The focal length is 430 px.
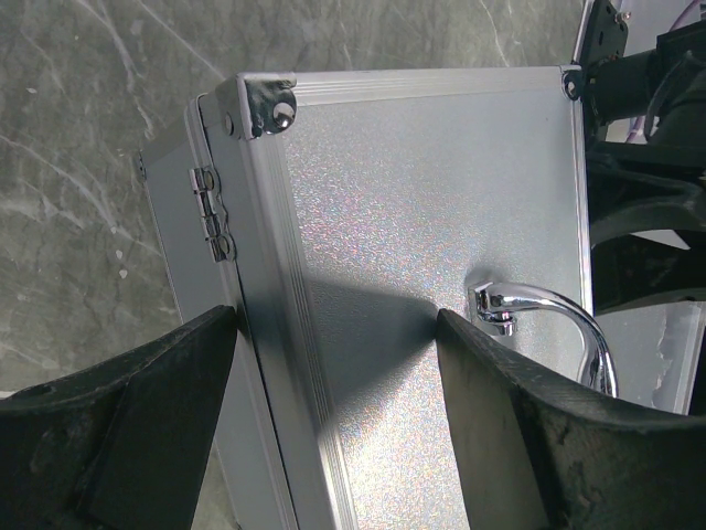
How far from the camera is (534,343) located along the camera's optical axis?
0.175m

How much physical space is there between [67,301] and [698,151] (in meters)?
0.314

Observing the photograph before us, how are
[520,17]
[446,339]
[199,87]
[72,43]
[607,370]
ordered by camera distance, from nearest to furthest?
[446,339] → [607,370] → [72,43] → [199,87] → [520,17]

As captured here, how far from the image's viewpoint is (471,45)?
0.371 meters

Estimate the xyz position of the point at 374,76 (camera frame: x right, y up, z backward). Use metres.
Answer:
(0.007, 0.056, -0.127)

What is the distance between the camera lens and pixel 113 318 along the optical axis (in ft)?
0.770

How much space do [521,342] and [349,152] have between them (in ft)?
0.340

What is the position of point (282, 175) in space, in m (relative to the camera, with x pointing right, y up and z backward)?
(-0.018, 0.024, -0.114)

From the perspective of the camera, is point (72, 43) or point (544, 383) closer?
point (544, 383)

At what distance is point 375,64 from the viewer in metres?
0.316

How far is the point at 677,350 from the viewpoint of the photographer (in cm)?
69.9

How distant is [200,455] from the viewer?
0.391 feet

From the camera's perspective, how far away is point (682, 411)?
72.9 cm

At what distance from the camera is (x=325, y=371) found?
126 millimetres

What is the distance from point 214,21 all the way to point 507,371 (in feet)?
0.843

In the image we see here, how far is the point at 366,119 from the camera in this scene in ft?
0.412

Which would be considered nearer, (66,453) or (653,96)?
(66,453)

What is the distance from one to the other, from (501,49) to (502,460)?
0.402 meters

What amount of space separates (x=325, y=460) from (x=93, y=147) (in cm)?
19.8

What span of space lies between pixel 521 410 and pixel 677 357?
2.660ft

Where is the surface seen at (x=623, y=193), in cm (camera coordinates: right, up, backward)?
(13.1, 3.6, -20.6)

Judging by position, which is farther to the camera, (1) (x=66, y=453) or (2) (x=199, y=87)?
(2) (x=199, y=87)

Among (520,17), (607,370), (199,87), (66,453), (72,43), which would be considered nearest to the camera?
(66,453)
